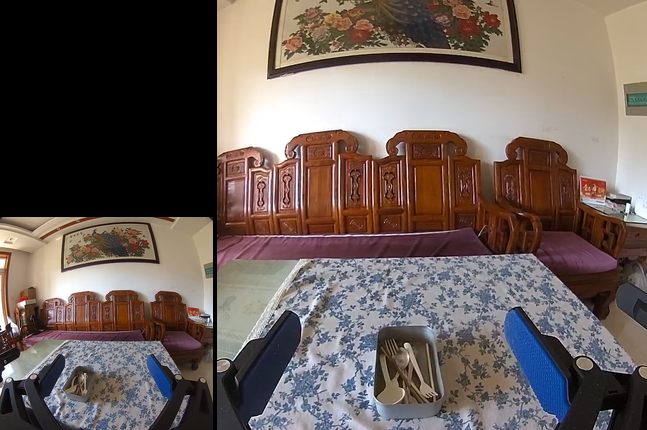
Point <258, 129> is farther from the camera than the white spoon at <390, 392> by 1.08 m.
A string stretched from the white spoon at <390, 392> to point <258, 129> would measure 1.86 m.
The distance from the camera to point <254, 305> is 0.59 m.
